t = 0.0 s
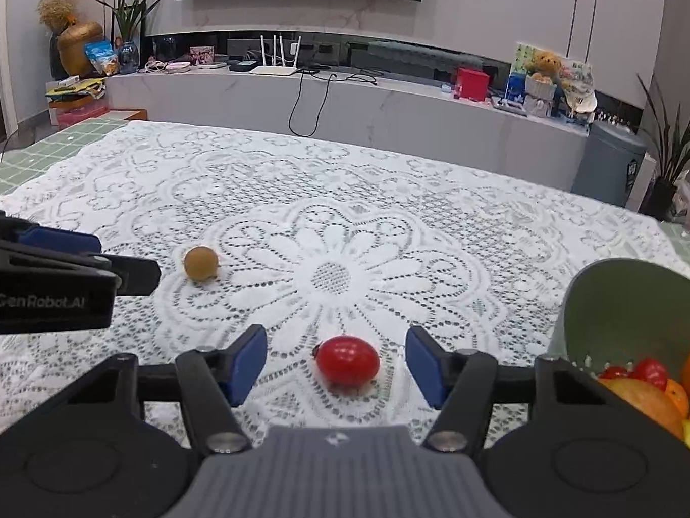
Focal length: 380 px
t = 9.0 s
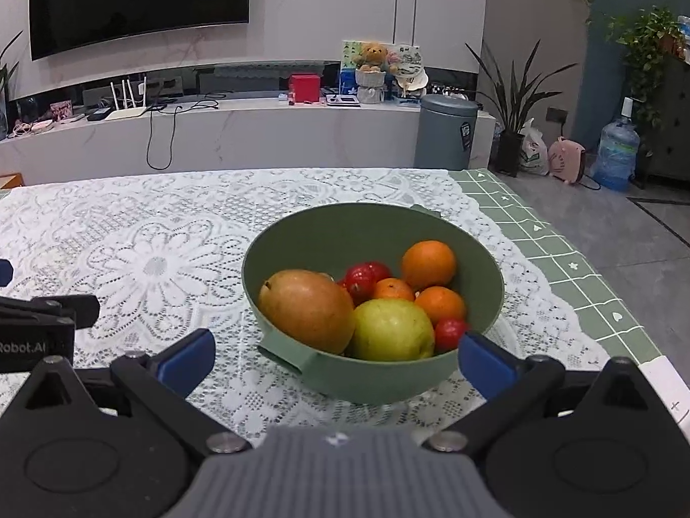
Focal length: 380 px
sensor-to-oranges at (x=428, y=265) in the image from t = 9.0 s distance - 314 mm
